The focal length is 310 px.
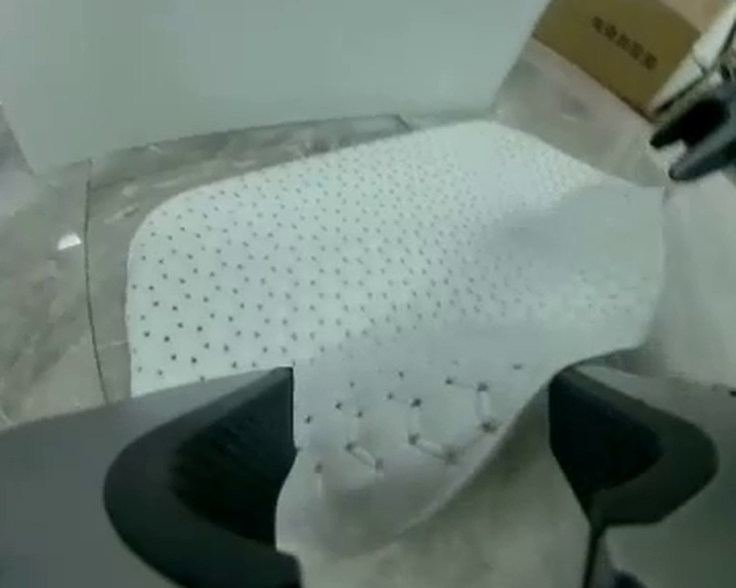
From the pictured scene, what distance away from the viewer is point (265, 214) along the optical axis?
10.47 inches

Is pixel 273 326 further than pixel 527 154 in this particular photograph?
No

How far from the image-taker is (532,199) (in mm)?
347

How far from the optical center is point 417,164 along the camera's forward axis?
347mm

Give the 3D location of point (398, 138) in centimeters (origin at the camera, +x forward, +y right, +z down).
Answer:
(36.9, 3.5, -20.3)

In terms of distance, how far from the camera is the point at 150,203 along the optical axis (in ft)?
0.872

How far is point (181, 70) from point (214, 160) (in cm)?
9.7

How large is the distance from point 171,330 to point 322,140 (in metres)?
0.264

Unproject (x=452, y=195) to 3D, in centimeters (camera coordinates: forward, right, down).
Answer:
(33.0, 9.4, -11.1)

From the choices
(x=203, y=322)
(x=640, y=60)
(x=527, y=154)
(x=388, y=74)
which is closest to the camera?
(x=203, y=322)

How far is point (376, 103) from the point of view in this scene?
1.211 feet

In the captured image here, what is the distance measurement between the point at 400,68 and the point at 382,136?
3.72 inches

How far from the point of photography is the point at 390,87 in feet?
1.156

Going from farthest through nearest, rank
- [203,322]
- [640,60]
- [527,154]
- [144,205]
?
[640,60]
[527,154]
[144,205]
[203,322]

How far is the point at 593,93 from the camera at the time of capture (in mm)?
769

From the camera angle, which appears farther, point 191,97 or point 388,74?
point 388,74

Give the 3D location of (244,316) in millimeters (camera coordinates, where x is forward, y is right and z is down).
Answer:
(222, -87, 18)

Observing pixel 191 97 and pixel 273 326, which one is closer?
pixel 273 326

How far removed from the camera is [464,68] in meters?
0.362

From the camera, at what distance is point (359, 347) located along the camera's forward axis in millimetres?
228

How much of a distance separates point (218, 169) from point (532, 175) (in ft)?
1.312

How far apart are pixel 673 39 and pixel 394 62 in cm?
127.8

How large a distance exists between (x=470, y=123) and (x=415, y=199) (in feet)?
0.761
